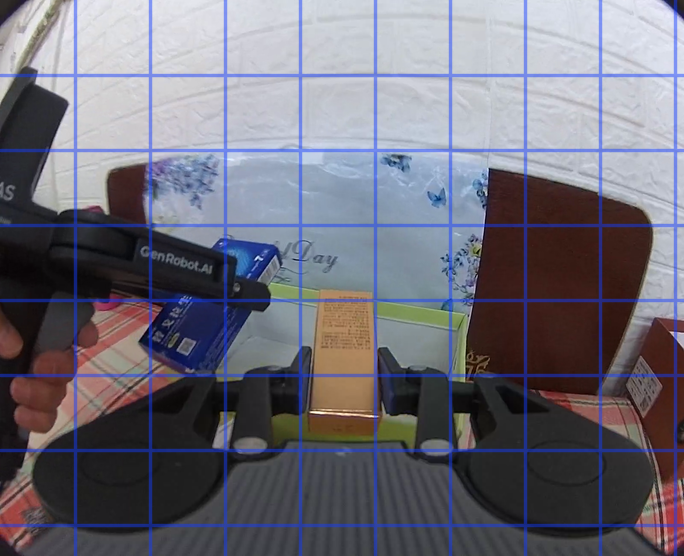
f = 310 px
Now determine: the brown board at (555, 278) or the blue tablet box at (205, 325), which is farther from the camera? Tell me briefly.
The brown board.

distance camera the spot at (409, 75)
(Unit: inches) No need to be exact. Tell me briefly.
Roughly 11 inches from the viewpoint.

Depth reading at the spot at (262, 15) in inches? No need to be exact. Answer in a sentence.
It's 12 inches away.

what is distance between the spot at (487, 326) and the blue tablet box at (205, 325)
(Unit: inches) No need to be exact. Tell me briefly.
About 11 inches, straight-line.

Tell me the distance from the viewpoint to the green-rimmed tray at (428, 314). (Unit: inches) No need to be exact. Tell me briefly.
Estimated at 13 inches.

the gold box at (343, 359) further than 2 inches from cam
Yes.

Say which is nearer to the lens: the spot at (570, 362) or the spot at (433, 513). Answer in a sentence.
That's the spot at (433, 513).

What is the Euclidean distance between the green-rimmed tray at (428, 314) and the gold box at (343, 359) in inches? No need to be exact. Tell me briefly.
About 9 inches apart.

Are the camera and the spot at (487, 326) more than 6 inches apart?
Yes.

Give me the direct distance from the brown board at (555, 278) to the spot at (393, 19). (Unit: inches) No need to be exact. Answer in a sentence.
It comes to 13 inches.

